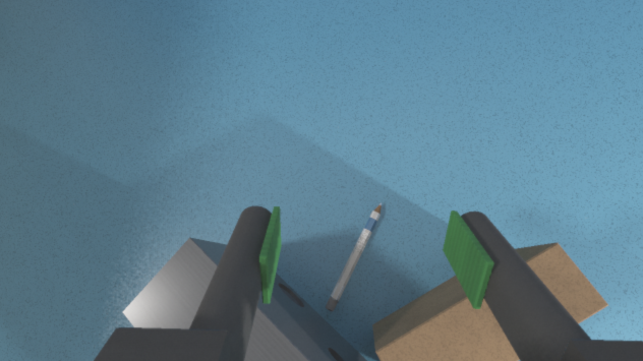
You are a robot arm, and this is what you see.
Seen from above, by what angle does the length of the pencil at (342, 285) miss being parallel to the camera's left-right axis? Approx. 61°
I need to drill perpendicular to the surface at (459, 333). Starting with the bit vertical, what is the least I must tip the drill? Approx. 0°
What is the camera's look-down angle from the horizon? Approx. 73°
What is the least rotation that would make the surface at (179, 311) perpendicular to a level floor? Approx. 90°
